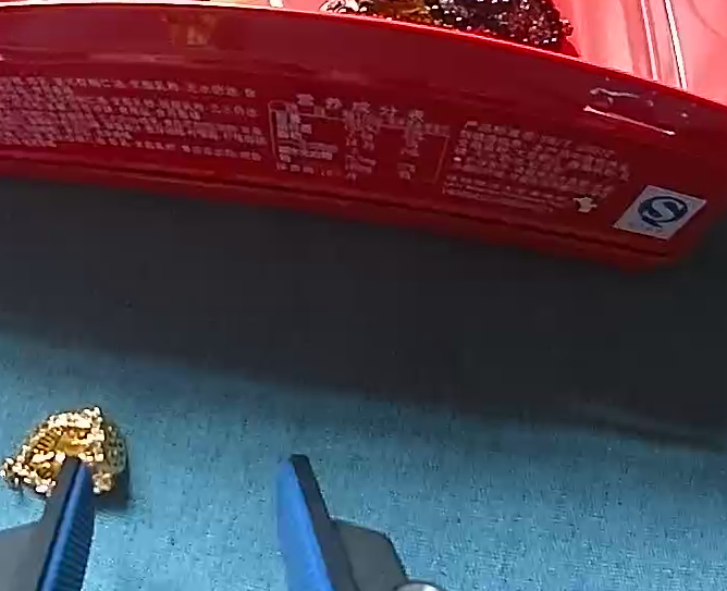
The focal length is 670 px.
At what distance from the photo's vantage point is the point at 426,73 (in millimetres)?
105

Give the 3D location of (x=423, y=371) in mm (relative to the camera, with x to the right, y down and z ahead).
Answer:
(14, 17, 150)

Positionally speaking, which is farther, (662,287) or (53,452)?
(662,287)

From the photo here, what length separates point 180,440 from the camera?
5.54 inches

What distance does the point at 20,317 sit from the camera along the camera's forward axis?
14.6cm

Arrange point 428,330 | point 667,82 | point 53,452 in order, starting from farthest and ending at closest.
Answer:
point 667,82, point 428,330, point 53,452

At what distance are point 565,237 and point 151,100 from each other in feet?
0.311

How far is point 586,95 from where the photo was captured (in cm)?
10.3

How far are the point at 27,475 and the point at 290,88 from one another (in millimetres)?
100

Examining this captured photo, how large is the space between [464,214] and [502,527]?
69mm

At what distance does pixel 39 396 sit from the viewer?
5.54 inches

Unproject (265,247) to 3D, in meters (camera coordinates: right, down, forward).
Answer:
(-0.023, -0.011, 0.156)

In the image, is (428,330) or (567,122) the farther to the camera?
(428,330)

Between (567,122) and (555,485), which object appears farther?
(555,485)

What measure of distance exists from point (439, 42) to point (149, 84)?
0.054 m

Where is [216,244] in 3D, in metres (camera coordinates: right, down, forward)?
(-0.035, -0.012, 0.156)

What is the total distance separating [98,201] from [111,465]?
67mm

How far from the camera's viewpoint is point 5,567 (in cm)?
7.3

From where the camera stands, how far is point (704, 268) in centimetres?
16.2

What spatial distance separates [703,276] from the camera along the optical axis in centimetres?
16.2

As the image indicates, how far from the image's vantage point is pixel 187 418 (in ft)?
0.467

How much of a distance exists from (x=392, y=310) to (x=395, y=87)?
0.058 metres

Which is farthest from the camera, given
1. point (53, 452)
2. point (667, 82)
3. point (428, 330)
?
point (667, 82)
